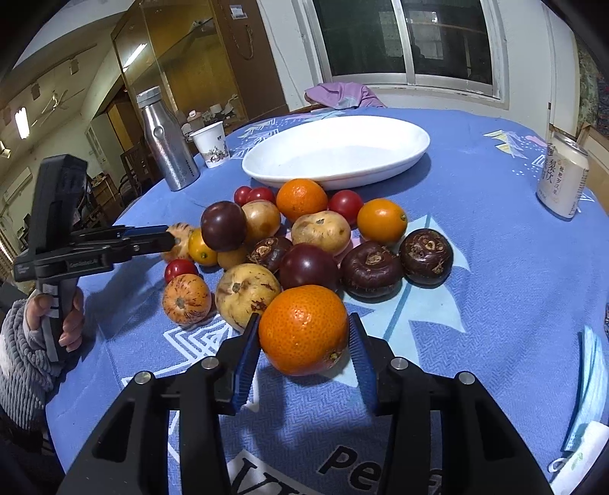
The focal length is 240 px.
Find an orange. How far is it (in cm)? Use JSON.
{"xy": [303, 329], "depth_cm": 10.1}
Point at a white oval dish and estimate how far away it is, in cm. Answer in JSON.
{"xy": [347, 152], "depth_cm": 31.3}
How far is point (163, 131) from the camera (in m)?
0.318
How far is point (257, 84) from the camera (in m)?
1.051
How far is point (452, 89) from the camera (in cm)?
87.5
